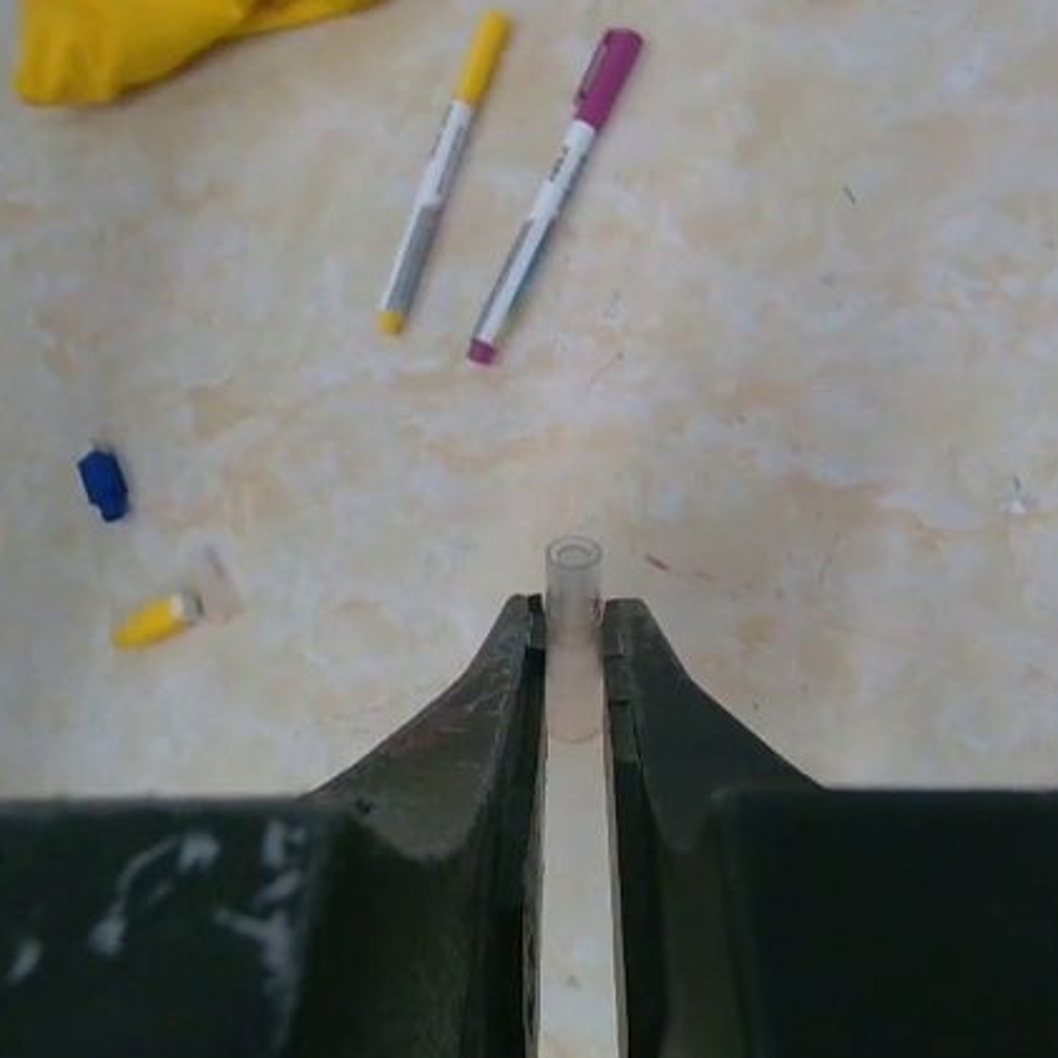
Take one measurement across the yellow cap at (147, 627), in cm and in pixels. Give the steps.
True size: about 4.1 cm
Endpoints: (115, 647), (197, 597)
Apparent size = sqrt((197 - 115)^2 + (647 - 597)^2) = 96 px
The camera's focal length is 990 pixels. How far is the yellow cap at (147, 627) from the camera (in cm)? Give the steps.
Distance from the camera = focal length * true size / apparent size = 990 * 4.1 / 96 = 42.3 cm
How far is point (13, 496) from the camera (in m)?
0.469
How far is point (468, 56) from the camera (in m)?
0.405
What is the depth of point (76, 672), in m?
0.427
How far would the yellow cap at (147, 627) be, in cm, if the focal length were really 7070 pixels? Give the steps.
Distance from the camera = focal length * true size / apparent size = 7070 * 4.1 / 96 = 301.9 cm
